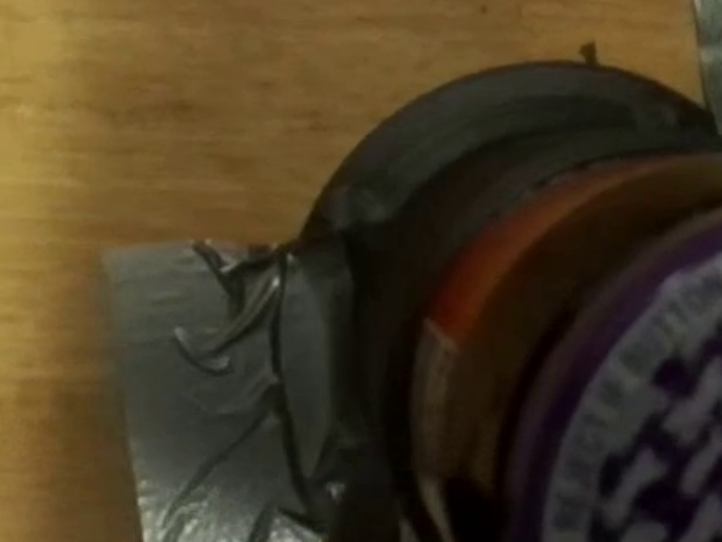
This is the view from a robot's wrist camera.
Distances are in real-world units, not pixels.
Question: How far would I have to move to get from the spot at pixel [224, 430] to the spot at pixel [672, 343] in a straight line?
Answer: about 14.8 centimeters

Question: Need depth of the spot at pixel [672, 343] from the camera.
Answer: about 11.4 centimeters

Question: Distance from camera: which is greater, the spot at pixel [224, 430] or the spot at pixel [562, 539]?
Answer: the spot at pixel [224, 430]

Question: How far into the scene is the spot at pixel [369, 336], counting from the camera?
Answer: about 22.8 centimeters

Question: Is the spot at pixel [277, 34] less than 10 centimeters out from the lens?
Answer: no

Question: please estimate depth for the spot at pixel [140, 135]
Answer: about 24.4 centimeters

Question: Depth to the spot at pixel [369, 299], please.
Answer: about 23.2 centimeters

